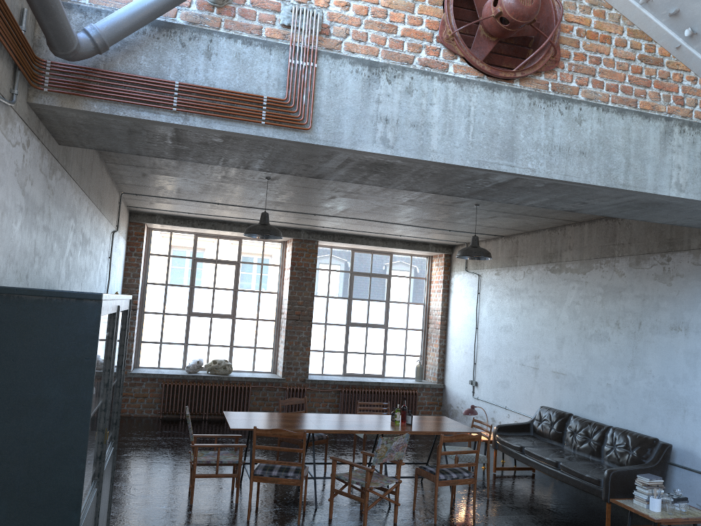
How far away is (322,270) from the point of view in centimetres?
1352

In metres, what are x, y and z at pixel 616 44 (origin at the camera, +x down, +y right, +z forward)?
(-1.82, 2.23, 5.08)

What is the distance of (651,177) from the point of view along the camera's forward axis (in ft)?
16.3

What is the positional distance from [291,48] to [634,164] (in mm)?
2899

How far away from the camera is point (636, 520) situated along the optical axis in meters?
7.40

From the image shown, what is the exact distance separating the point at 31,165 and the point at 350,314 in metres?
10.1

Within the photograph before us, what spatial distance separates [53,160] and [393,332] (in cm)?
1015

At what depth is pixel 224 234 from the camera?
12.8 meters

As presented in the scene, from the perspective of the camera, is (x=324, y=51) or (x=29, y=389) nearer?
(x=29, y=389)

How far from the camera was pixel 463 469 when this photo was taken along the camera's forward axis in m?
7.16

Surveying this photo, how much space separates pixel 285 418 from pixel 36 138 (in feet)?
15.4

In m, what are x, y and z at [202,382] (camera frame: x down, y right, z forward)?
(2.33, -2.90, 11.86)

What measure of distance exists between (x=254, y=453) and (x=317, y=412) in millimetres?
6144

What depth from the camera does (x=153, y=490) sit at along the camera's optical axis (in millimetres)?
7247

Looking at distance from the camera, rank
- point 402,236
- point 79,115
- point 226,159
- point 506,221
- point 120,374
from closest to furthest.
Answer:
1. point 79,115
2. point 226,159
3. point 120,374
4. point 506,221
5. point 402,236

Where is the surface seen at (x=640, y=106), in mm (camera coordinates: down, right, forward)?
(-1318, 2443, 5115)

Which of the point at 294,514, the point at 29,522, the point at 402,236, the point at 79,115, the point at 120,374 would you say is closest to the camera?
the point at 29,522

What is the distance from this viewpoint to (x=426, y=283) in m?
14.2

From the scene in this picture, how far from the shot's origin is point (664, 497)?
6.31 m

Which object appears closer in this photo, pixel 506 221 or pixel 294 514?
pixel 294 514

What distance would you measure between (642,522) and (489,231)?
5.29 metres

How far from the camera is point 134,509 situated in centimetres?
655

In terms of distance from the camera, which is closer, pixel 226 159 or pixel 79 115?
pixel 79 115
